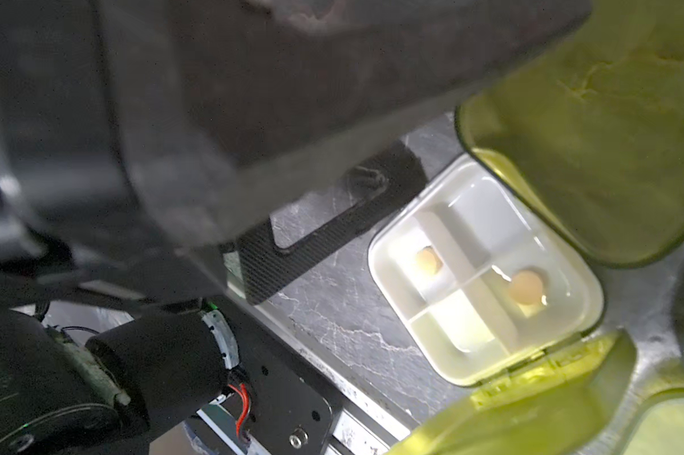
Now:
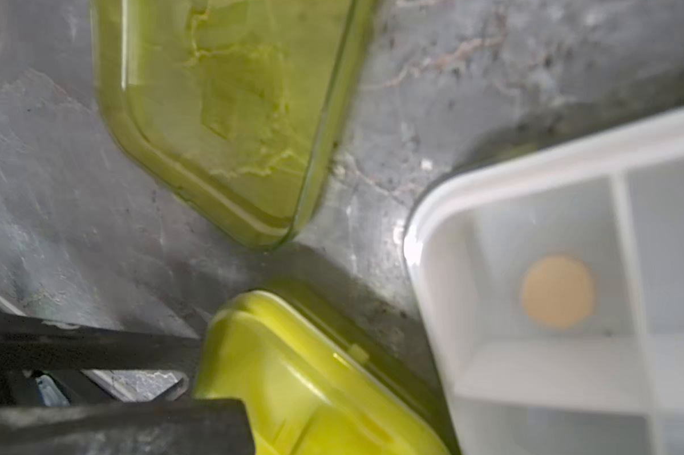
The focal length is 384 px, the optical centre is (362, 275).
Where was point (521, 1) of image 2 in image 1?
out of view
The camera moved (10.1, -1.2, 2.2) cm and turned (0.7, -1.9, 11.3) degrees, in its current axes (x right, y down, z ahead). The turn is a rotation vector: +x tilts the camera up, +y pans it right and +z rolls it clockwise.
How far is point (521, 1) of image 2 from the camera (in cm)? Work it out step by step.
Same point in image 1: out of view, so can't triangulate
Depth by eye: about 6.1 cm
